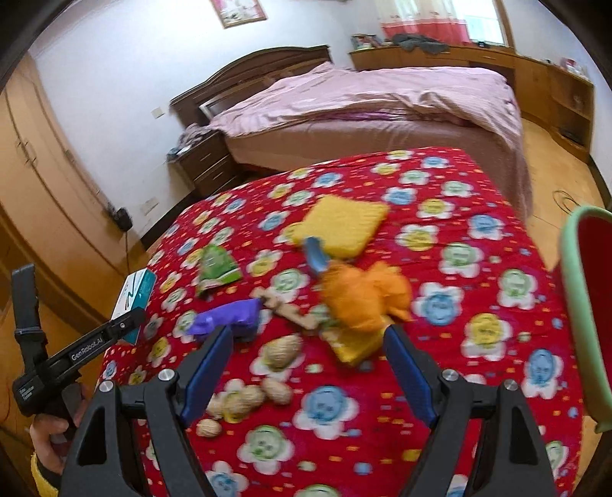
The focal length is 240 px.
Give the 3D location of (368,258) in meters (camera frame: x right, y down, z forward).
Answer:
(0.056, -0.007, 0.209)

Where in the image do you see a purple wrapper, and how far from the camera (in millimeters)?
(230,317), 191 millimeters

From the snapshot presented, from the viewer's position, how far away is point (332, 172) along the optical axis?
335mm

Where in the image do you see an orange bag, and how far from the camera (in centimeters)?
(363, 294), 14.3 centimeters

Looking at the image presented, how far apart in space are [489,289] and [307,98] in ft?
4.94

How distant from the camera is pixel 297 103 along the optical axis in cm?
115.8

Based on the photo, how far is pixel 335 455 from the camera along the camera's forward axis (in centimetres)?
11.3

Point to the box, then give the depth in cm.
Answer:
(136, 294), 20.4 cm

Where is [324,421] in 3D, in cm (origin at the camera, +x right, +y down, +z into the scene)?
(1.2, 10.4, 13.1)

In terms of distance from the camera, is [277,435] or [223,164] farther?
[223,164]

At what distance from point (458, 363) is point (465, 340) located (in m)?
0.02

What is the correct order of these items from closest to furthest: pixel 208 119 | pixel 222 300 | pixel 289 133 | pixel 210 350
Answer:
pixel 210 350 → pixel 222 300 → pixel 289 133 → pixel 208 119

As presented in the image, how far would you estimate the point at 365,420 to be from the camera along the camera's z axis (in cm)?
12.4

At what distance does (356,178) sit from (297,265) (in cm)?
16.3

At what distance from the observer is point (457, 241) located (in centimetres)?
18.3

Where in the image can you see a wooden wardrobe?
[46, 191]

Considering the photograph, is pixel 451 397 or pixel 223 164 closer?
pixel 451 397

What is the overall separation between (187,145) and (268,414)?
1948 millimetres

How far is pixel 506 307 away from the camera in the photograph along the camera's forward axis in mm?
129

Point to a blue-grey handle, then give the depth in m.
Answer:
[316,256], 0.212 m

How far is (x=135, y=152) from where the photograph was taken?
54.77 inches

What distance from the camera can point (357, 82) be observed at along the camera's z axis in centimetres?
125.4
